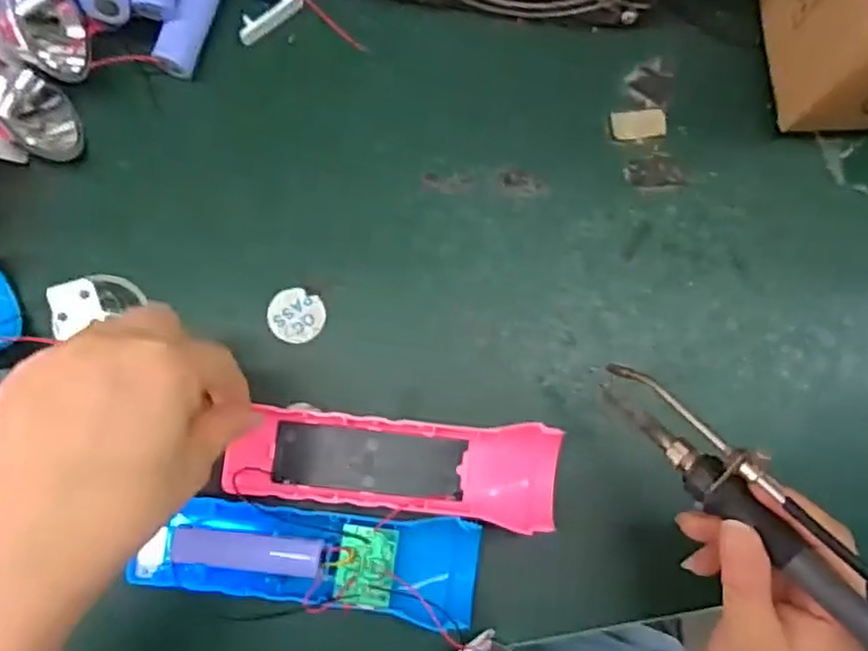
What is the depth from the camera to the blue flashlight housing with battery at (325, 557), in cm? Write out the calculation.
Opposite edges: (149, 541), (476, 582)
Actual size across the line of sight ≈ 15.3 cm
Size in the image = √((476 - 149)² + (582 - 541)²) = 330 px
Focal length ≈ 710 px
Depth = focal length · actual size / size in the image = 710 · 15.3 / 330 = 32.9 cm
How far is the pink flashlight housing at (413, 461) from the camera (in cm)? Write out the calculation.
Opposite edges: (226, 450), (555, 480)
Actual size across the line of sight ≈ 15.8 cm
Size in the image = √((555 - 226)² + (480 - 450)²) = 330 px
Depth = focal length · actual size / size in the image = 710 · 15.8 / 330 = 34.0 cm
